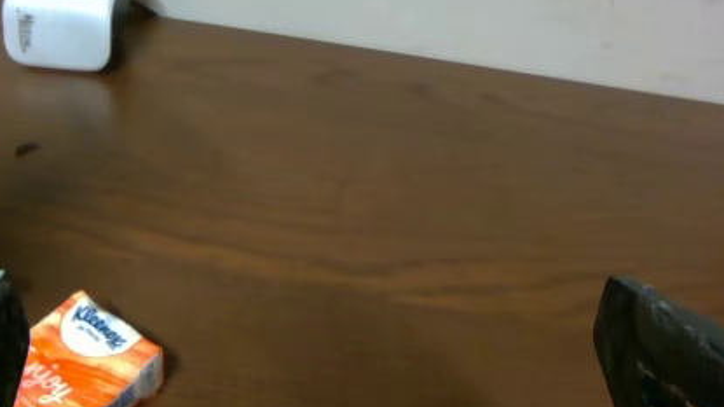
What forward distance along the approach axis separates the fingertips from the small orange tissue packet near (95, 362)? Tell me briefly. The small orange tissue packet near (95, 362): 9.2 centimetres.
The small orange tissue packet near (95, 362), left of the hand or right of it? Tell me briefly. The small orange tissue packet near (95, 362)? left.
